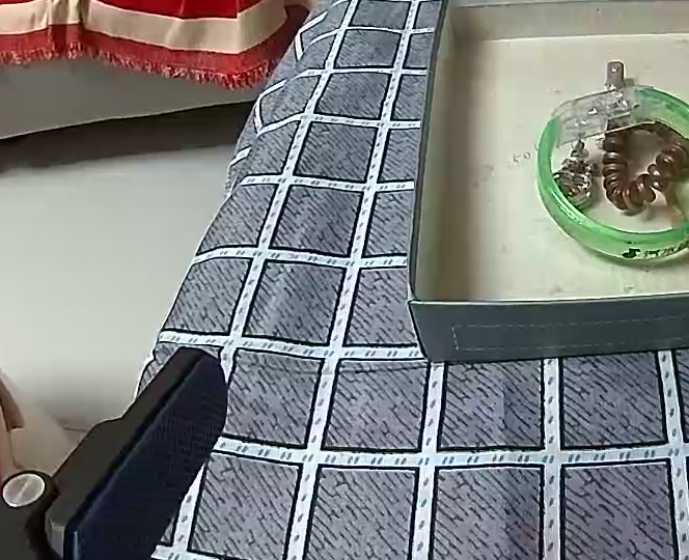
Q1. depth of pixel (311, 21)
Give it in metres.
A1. approx. 0.434 metres

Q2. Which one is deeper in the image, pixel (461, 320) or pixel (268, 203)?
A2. pixel (268, 203)

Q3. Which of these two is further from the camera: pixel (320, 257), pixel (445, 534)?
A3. pixel (320, 257)

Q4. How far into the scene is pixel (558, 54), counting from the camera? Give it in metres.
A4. approx. 0.314 metres

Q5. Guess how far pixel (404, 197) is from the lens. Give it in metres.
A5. approx. 0.279 metres

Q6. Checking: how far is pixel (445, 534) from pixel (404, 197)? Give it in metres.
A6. approx. 0.149 metres

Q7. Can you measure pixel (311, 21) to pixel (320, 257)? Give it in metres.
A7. approx. 0.242 metres

